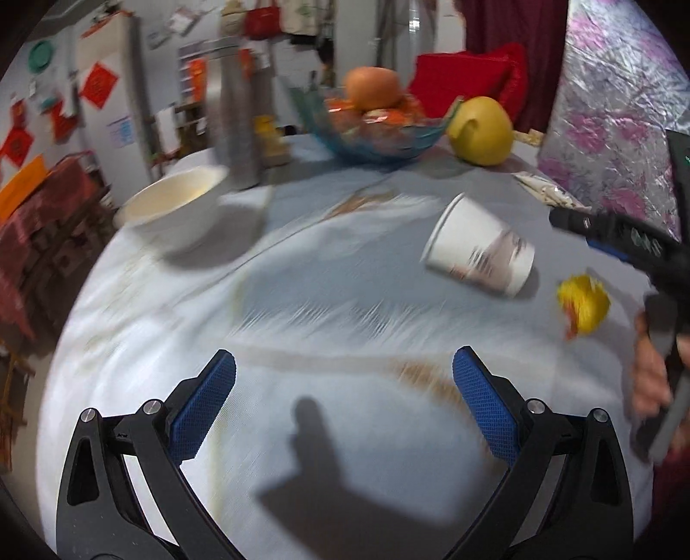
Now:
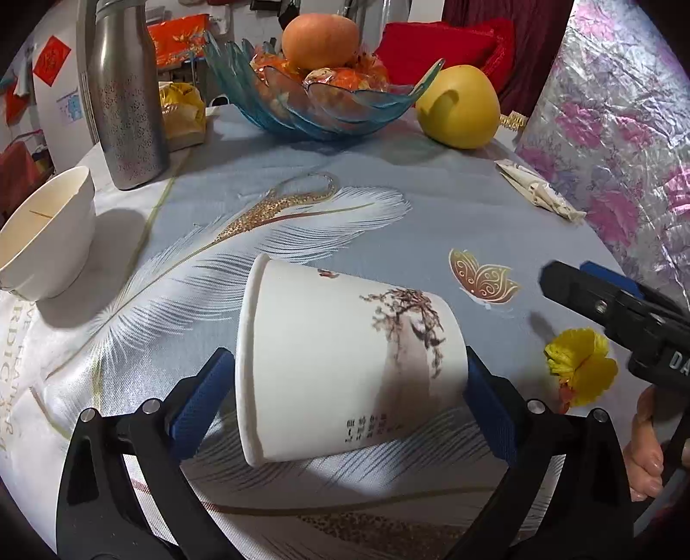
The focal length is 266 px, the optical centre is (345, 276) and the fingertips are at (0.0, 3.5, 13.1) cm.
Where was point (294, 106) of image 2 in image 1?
[358, 138]
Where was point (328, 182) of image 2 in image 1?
[391, 189]
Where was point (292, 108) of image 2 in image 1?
[357, 139]
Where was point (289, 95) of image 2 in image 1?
[355, 130]
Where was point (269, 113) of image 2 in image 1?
[340, 142]
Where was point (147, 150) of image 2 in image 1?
[250, 164]
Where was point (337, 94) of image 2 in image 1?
[390, 129]
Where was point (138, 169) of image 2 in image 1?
[243, 177]
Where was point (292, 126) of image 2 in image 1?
[357, 152]
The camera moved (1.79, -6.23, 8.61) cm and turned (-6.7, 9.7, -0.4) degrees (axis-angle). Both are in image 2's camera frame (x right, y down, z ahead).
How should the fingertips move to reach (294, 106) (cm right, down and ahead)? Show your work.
Same point in image 1: (358, 138)
Lens distortion: too large to triangulate
Depth by eye ≈ 21.6 cm
Right of the camera ≈ -4.9 cm
Down from the camera ≈ -16.5 cm
From the fingertips = (right, down, depth) - fingertips = (-4.9, -16.5, 21.6) - (0.0, 3.5, 13.1) = (-4.9, -20.0, 8.5) cm
Is that point where the fingertips would close? no
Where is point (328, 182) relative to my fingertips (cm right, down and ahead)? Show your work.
Same point in image 1: (391, 189)
Lens distortion: too large to triangulate
Depth by eye ≈ 22.2 cm
Right of the camera ≈ -1.5 cm
Down from the camera ≈ -8.2 cm
From the fingertips = (right, down, depth) - fingertips = (-1.5, -8.2, 22.2) - (0.0, 3.5, 13.1) = (-1.5, -11.7, 9.1) cm
Is that point where the fingertips would close? no
